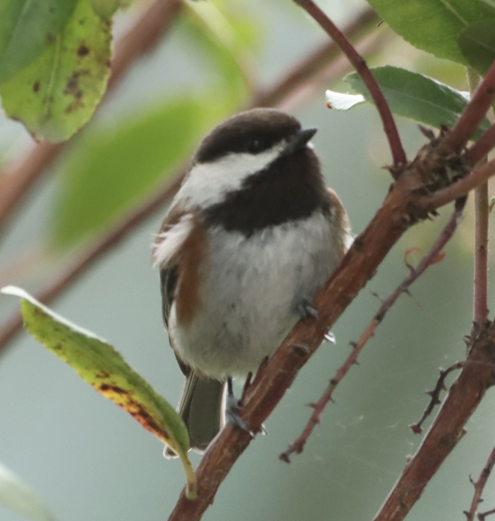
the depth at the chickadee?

about 34.3 centimetres

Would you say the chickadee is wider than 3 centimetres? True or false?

true

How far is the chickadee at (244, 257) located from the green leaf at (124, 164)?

about 5.8 centimetres

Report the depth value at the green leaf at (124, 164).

about 37.4 centimetres

